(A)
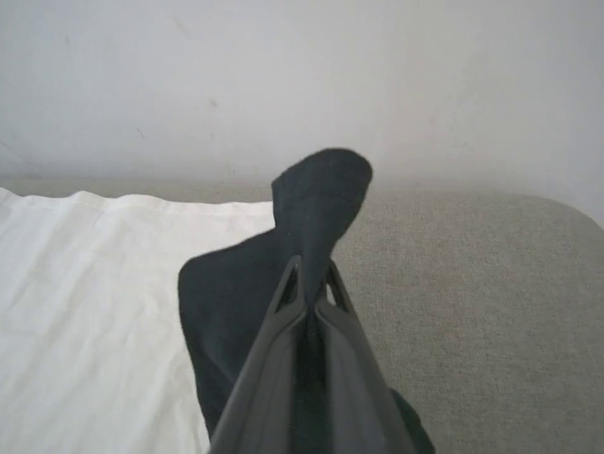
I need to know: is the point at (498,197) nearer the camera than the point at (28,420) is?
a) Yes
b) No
b

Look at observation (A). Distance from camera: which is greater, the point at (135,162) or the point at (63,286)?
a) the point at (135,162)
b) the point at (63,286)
a

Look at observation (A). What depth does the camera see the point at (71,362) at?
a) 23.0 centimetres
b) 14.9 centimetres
a

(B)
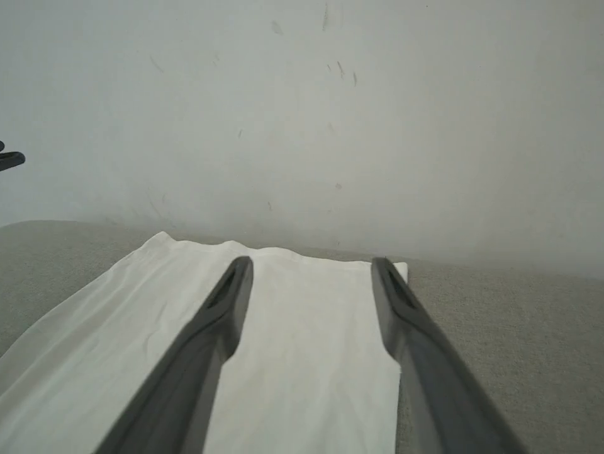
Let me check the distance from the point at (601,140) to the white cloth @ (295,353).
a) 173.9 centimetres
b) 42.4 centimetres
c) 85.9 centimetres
b

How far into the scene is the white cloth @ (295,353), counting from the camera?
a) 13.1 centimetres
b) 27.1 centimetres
b

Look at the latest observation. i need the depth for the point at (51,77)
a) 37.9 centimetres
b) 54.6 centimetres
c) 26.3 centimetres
b

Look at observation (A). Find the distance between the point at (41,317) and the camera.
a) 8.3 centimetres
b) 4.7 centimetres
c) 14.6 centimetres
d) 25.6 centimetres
d

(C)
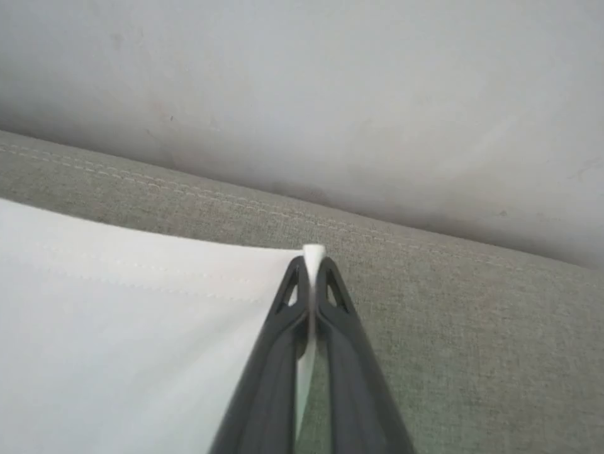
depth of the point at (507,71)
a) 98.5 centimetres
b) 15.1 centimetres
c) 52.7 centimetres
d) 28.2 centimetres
b

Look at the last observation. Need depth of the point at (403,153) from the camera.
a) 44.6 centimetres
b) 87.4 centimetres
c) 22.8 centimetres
c

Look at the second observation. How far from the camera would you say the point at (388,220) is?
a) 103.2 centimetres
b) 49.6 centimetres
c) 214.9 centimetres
b

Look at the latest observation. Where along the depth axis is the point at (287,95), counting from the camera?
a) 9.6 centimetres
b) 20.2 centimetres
b

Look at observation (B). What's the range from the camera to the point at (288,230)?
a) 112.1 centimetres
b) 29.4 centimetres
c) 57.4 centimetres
c

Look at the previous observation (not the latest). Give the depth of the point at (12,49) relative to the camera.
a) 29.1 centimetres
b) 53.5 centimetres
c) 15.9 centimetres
b

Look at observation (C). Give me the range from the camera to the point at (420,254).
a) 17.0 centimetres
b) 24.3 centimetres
a

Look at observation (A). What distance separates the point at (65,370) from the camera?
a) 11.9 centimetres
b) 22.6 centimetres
b

